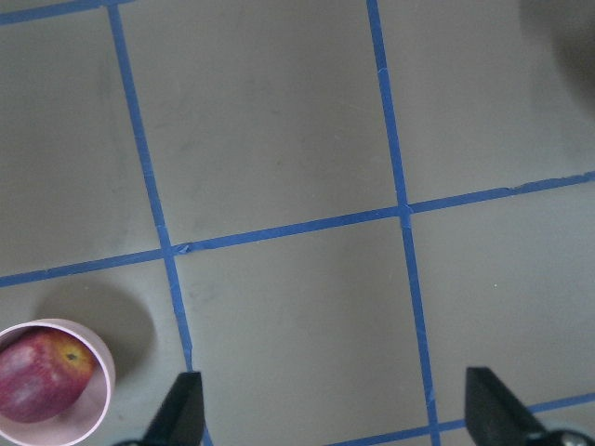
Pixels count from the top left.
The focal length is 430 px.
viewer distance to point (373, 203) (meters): 0.43
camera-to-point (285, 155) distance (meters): 0.42
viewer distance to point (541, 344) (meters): 0.45
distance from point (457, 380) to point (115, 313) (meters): 0.36
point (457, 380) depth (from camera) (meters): 0.45
